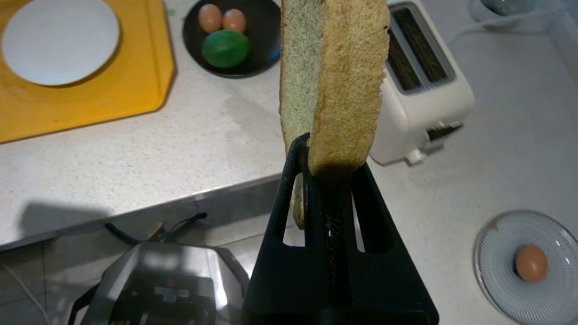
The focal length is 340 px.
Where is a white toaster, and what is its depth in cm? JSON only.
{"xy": [427, 107], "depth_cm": 46.9}
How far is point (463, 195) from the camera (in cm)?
60.9
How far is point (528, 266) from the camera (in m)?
0.540
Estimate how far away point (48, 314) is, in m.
1.259
